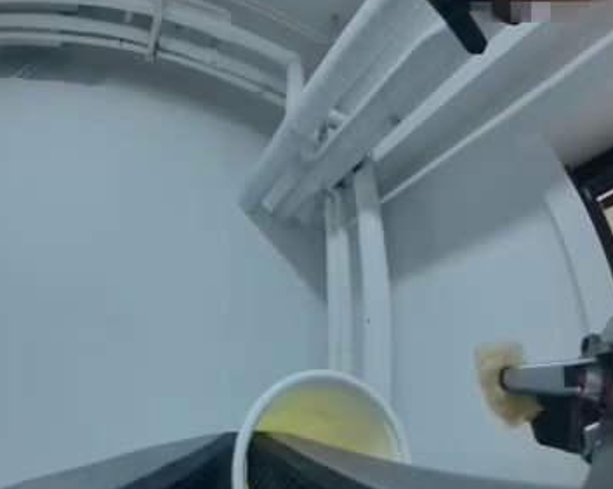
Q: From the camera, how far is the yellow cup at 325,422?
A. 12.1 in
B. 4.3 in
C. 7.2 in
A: B
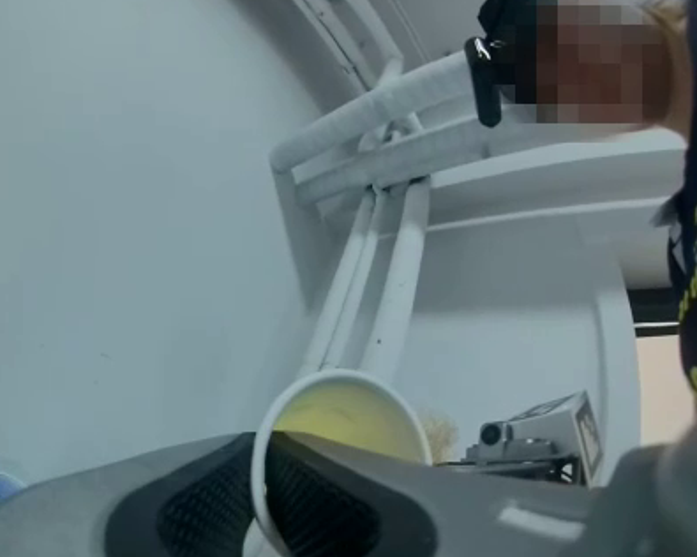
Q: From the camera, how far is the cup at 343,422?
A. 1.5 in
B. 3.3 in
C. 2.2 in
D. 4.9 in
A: D
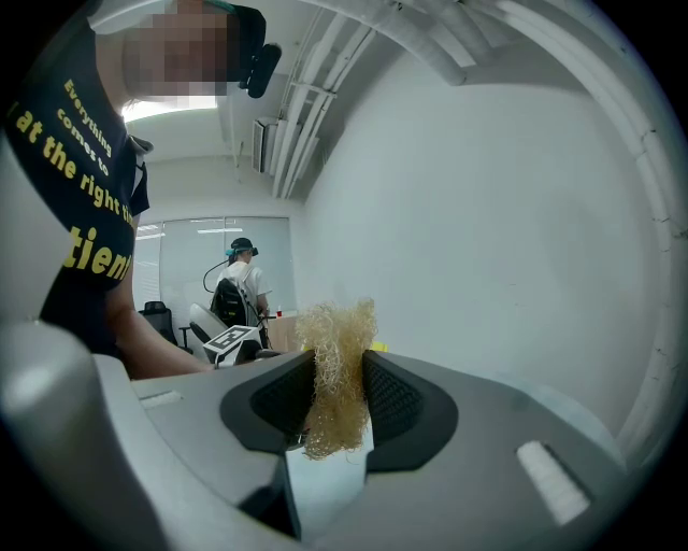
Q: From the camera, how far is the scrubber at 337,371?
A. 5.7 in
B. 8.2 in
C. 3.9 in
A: C
